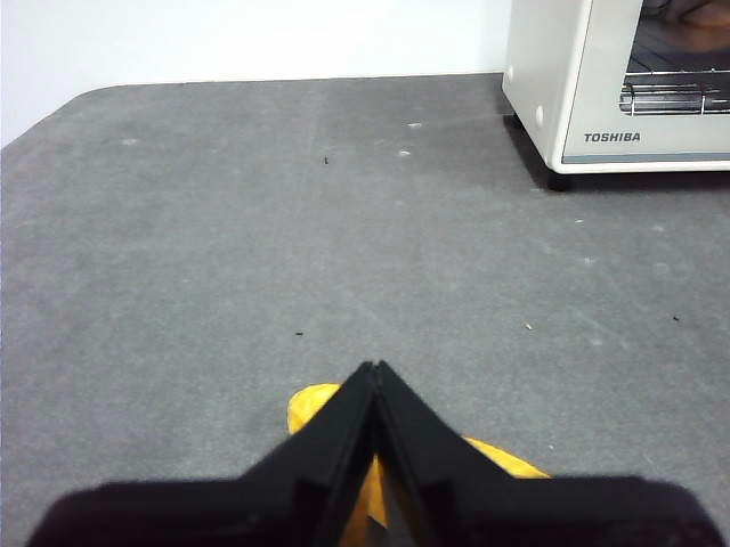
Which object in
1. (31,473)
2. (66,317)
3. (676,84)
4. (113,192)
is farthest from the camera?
(113,192)

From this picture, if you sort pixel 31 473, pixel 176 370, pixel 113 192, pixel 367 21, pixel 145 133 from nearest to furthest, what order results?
pixel 31 473, pixel 176 370, pixel 113 192, pixel 145 133, pixel 367 21

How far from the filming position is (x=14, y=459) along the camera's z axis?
0.767 ft

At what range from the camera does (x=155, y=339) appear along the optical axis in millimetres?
295

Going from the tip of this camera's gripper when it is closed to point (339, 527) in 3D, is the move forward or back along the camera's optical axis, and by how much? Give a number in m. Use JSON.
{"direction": "back", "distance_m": 0.042}

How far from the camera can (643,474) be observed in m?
0.218

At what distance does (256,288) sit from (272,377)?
7.8cm

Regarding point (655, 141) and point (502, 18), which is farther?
point (502, 18)

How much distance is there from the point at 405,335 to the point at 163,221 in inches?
8.79

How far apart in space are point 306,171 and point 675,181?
1.020 ft

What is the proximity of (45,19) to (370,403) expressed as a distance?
747 millimetres

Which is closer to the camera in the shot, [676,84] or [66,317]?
[66,317]

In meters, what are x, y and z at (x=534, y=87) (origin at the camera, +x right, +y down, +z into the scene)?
(0.136, -0.159, 0.441)

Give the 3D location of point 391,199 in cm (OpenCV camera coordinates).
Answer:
(1.5, -6.0, 41.9)

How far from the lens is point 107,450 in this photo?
236 millimetres

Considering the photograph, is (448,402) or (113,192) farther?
(113,192)

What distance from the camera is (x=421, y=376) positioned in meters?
0.265

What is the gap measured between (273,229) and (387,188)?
0.106 meters

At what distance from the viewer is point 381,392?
0.110 metres

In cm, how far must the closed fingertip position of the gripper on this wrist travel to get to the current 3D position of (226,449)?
14.0

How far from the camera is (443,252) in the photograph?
35.6 centimetres

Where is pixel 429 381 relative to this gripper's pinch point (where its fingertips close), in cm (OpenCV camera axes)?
(2.7, 2.5, 14.0)

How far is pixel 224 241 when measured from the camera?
375mm

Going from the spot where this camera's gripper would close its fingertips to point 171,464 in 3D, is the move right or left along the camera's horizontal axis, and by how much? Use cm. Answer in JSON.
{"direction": "left", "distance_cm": 9.0}

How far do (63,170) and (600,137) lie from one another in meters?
0.463

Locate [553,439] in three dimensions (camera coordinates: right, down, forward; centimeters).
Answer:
(8.1, 7.4, 23.3)

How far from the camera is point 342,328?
29.6 cm
